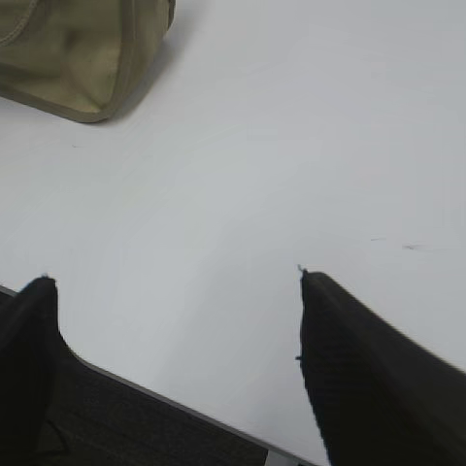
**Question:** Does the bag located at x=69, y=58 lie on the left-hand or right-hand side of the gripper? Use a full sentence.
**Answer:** From the hand's current position, the bag located at x=69, y=58 is to the left.

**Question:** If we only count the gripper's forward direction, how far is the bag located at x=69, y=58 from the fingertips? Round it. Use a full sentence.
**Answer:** Along the tool axis, the bag located at x=69, y=58 sits beyond the tool tip by 35 cm.

